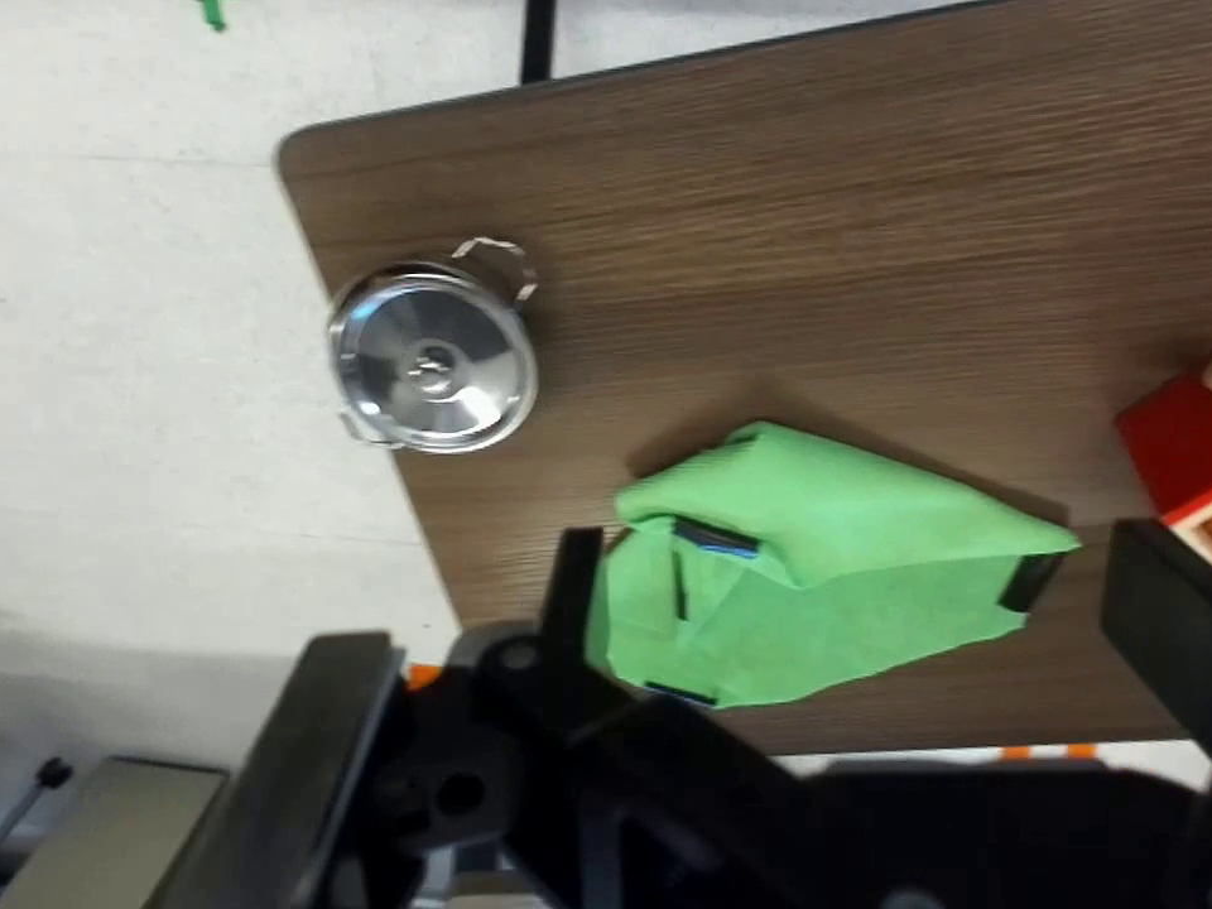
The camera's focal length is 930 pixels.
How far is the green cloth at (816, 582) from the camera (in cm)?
56.6
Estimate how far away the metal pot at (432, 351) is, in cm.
47.2
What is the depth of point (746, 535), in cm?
53.0
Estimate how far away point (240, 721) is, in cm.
184.5
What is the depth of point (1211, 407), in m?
0.428
